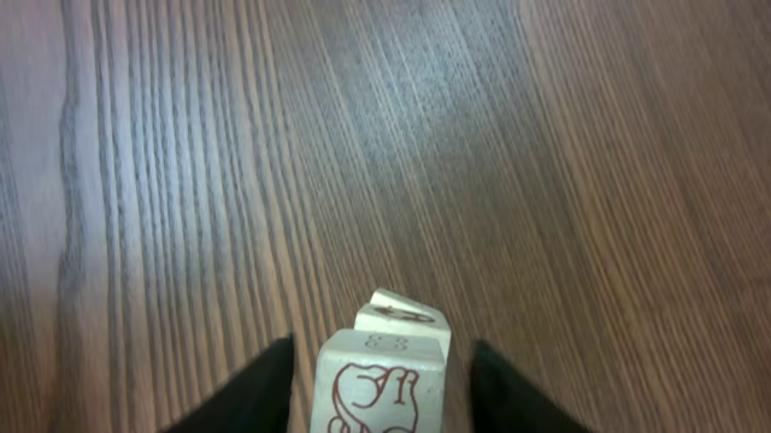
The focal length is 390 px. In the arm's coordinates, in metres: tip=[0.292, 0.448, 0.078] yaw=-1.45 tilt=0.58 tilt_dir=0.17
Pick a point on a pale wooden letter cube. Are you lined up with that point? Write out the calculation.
Pale wooden letter cube: at (378, 395)
Going straight down, the gripper lands at: (381, 358)
Offset right in the picture ≈ 0.000 m
Offset up in the picture ≈ -0.007 m
Picture right, in the arm's axes = (cos(yaw), sin(yaw)) = (cos(-1.45), sin(-1.45)) = (0.121, -0.993)
Picture up, in the arm's axes = (-sin(yaw), cos(yaw)) = (0.993, 0.121)
Move = offset right × picture right + offset up × picture up = 0.000 × (0.121, -0.993) + (-0.007) × (0.993, 0.121) = (-0.007, -0.001) m
Goal = tip + move = (0.292, 0.448) + (-0.007, -0.001) = (0.285, 0.447) m
Distance to move = √((-0.007)² + (-0.001)²) = 0.007 m
Lined up (within 0.02 m)? 0.007 < 0.02, so yes
